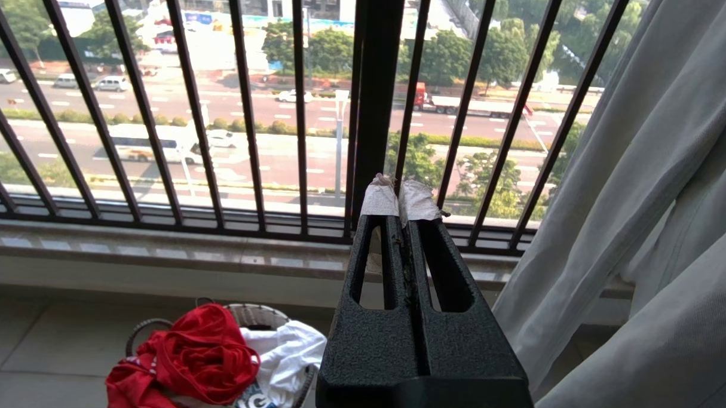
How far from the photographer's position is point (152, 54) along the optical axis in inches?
34.78

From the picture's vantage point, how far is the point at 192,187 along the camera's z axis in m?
1.152

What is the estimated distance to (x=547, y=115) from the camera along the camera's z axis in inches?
36.97

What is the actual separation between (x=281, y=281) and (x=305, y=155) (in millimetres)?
430

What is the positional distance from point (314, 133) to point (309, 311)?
0.623 m

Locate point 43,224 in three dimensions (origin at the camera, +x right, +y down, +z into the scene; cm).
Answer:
(-98.8, 6.3, 120.9)

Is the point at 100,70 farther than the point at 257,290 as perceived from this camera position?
No

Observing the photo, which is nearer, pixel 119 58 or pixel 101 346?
pixel 119 58

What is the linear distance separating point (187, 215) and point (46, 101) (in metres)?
0.443

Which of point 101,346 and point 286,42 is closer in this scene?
point 286,42

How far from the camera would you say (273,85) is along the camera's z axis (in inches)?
36.46

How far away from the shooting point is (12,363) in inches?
46.25

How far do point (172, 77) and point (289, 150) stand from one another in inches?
12.64

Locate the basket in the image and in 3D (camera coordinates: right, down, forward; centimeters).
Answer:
(256, 315), at (-26.9, 28.1, 98.5)

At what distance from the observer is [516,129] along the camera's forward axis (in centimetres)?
94.1

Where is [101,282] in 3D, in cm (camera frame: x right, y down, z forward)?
(-84.6, 25.5, 126.6)

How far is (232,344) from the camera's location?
34.22 inches

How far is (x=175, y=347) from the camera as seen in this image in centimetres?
84.0
